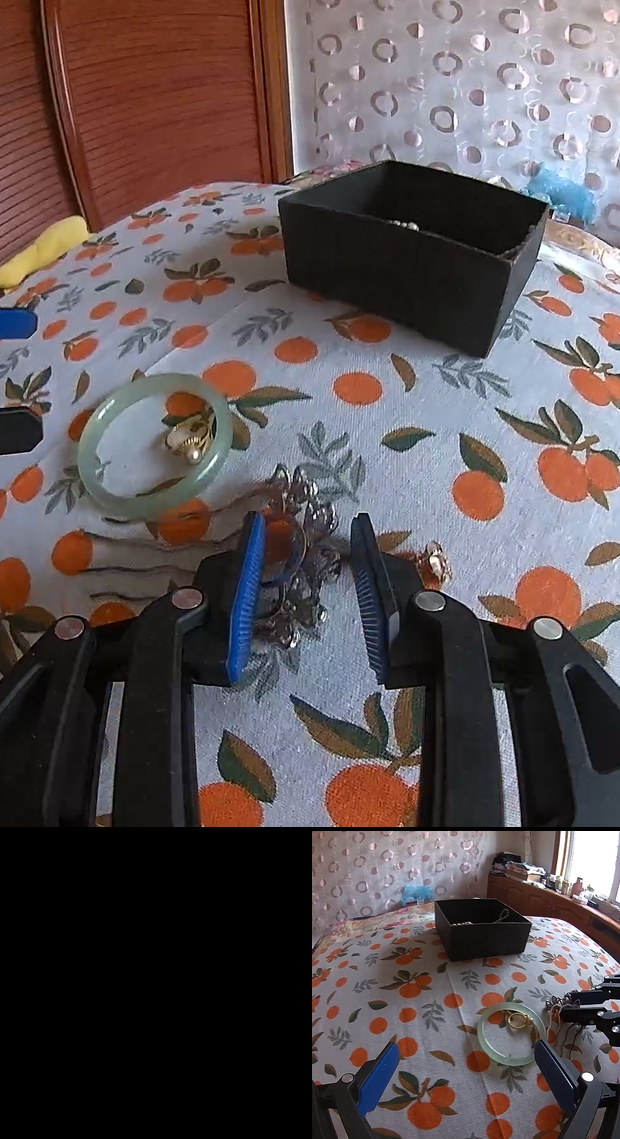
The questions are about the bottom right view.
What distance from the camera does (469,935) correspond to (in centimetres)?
21.5

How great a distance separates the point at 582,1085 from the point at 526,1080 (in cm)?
7.9

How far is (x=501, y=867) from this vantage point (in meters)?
1.74

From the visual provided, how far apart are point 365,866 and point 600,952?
211.4 cm

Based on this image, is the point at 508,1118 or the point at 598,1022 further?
the point at 598,1022

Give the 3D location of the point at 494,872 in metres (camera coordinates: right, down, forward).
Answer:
(0.373, -1.522, 1.888)

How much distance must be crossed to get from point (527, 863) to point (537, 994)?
2114 mm

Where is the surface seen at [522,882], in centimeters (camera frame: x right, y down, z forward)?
(59.5, -110.8, 149.0)

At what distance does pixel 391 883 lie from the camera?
155.9 cm

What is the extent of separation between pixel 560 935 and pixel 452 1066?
0.37 meters

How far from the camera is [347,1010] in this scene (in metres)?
0.17

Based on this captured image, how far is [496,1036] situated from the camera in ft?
0.52

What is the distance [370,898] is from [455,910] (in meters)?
1.87

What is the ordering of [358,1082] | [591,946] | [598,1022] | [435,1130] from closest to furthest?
1. [358,1082]
2. [435,1130]
3. [598,1022]
4. [591,946]

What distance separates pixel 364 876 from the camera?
1.33m

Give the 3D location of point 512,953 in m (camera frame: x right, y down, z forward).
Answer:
(0.074, -0.052, 0.262)

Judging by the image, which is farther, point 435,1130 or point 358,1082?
point 435,1130

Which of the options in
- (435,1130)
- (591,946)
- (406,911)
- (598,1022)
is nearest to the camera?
(435,1130)

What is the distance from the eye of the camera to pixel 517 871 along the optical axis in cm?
147.9

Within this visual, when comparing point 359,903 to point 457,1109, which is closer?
point 457,1109

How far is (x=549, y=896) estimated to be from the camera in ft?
4.17

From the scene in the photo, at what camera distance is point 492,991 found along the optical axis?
7.94 inches

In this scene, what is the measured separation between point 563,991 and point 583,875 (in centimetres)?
199.4
